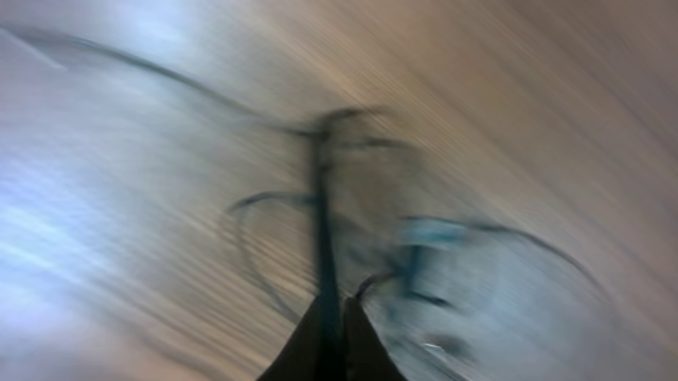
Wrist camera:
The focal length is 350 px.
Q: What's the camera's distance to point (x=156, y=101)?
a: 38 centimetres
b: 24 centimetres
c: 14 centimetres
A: b
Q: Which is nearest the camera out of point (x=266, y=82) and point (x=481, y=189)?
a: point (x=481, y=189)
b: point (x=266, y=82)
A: b
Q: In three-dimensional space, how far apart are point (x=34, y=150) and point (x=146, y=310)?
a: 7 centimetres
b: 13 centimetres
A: b
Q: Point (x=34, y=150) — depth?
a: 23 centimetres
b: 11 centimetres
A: a
